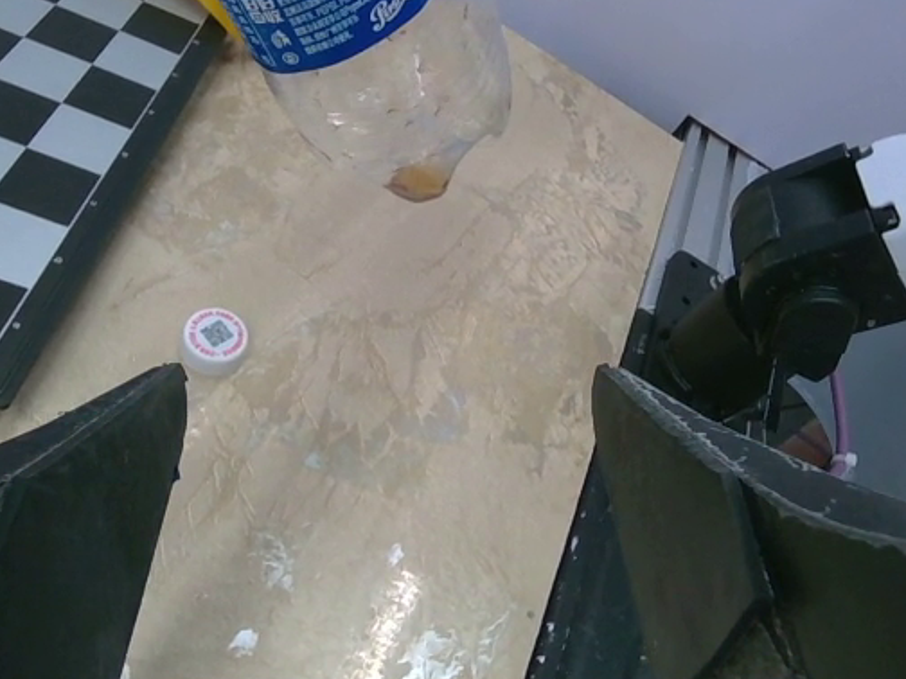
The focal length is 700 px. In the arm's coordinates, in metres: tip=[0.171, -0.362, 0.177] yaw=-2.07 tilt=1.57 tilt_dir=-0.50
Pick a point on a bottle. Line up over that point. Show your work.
Bottle: pixel (364, 8)
Going straight down, the gripper lands at: (245, 609)
Offset right in the picture ≈ -0.022 m, ignoring height (the point only appears right of the landing spot because of the viewpoint)
Offset up in the picture ≈ 0.062 m
Picture right, in the arm's axes = (cos(yaw), sin(yaw)) = (cos(-2.07), sin(-2.07)) = (-0.479, -0.878)
Picture up, in the arm's axes = (-sin(yaw), cos(yaw)) = (0.878, -0.479)
Move = offset right × picture right + offset up × picture up = -0.022 × (-0.479, -0.878) + 0.062 × (0.878, -0.479) = (0.065, -0.010) m
Goal = tip + move = (0.171, -0.362) + (0.065, -0.010) = (0.236, -0.372) m
Length of the move = √(0.065² + (-0.010)²) = 0.066 m
Already lined up (within 0.02 m)? 0.066 ≥ 0.02, so no
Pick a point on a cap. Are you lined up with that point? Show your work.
Cap: pixel (216, 338)
Going straight down, the gripper lands at: (245, 609)
Offset right in the picture ≈ -0.032 m
Offset up in the picture ≈ 0.108 m
Picture right, in the arm's axes = (cos(yaw), sin(yaw)) = (cos(-2.07), sin(-2.07)) = (-0.479, -0.878)
Picture up, in the arm's axes = (-sin(yaw), cos(yaw)) = (0.878, -0.479)
Move = offset right × picture right + offset up × picture up = -0.032 × (-0.479, -0.878) + 0.108 × (0.878, -0.479) = (0.110, -0.024) m
Goal = tip + move = (0.171, -0.362) + (0.110, -0.024) = (0.281, -0.386) m
Length of the move = √(0.110² + (-0.024)²) = 0.113 m
Lined up (within 0.02 m)? 0.113 ≥ 0.02, so no
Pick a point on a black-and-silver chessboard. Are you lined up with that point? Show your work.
Black-and-silver chessboard: pixel (24, 56)
Going straight down, the gripper lands at: (245, 609)
Offset right in the picture ≈ -0.158 m
Offset up in the picture ≈ 0.240 m
Picture right, in the arm's axes = (cos(yaw), sin(yaw)) = (cos(-2.07), sin(-2.07)) = (-0.479, -0.878)
Picture up, in the arm's axes = (-sin(yaw), cos(yaw)) = (0.878, -0.479)
Move = offset right × picture right + offset up × picture up = -0.158 × (-0.479, -0.878) + 0.240 × (0.878, -0.479) = (0.286, 0.024) m
Goal = tip + move = (0.171, -0.362) + (0.286, 0.024) = (0.457, -0.338) m
Length of the move = √(0.286² + 0.024²) = 0.287 m
Lined up (within 0.02 m)? 0.287 ≥ 0.02, so no
